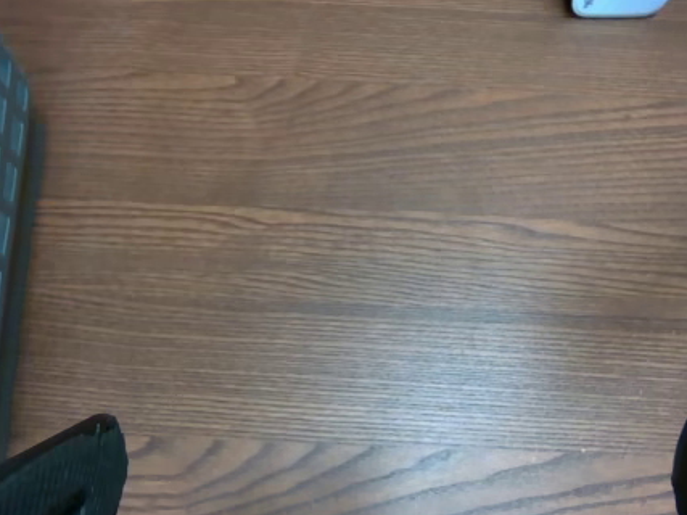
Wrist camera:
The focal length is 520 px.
From the look of it, pixel (406, 238) is 0.376 metres from the camera.
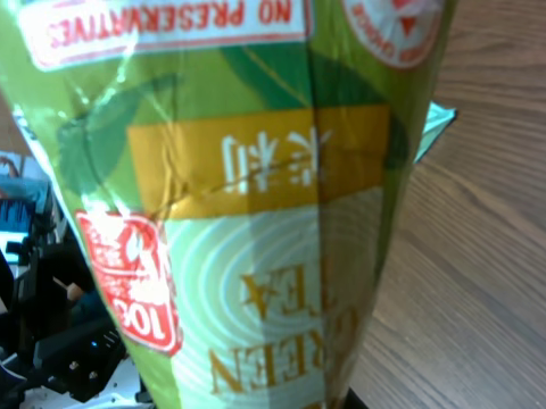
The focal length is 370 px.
From the look of it, pixel (458, 357) is 0.332 metres from the camera.
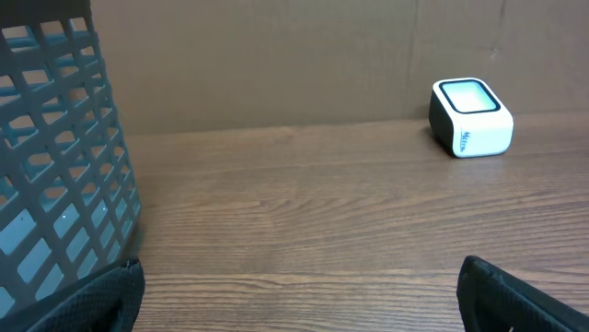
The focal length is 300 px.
From the look of it, pixel (216, 224) is 0.376 metres from the camera.
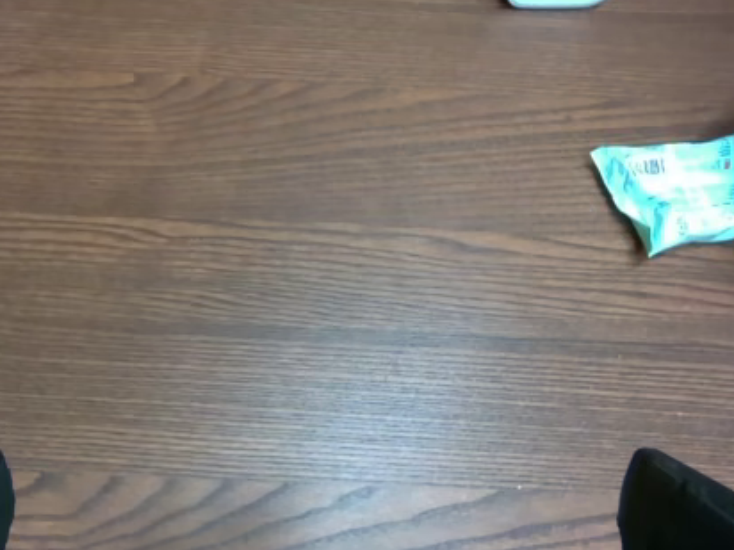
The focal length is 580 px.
From the look of it, pixel (52, 353) is 0.327 metres from the camera.
